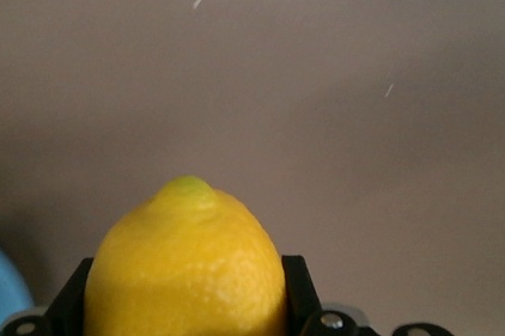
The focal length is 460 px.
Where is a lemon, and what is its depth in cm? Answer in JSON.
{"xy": [187, 301], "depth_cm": 11.3}
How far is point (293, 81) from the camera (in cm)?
34.3
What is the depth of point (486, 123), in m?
0.364
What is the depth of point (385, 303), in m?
0.379
